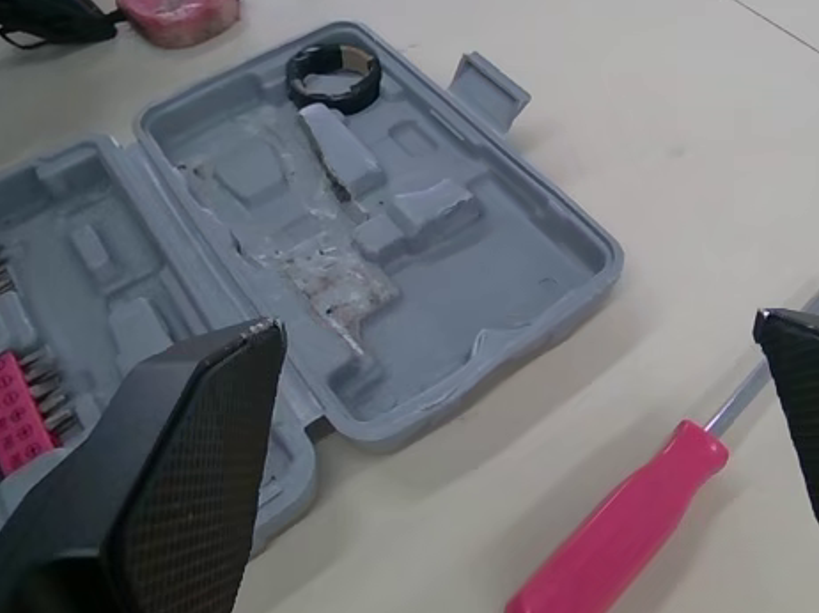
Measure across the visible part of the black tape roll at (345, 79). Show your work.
Actual size: about 4.3 cm
Endpoints: (288, 79), (380, 79)
Apparent size = 380 - 288 = 92 px
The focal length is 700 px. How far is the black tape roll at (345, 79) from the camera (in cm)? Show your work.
Depth = focal length * actual size / apparent size = 700 * 4.3 / 92 = 32.7 cm
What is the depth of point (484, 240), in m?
0.27
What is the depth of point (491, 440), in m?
0.23
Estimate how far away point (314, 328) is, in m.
0.24
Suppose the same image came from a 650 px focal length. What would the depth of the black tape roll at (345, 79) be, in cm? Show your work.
Depth = focal length * actual size / apparent size = 650 * 4.3 / 92 = 30.4 cm
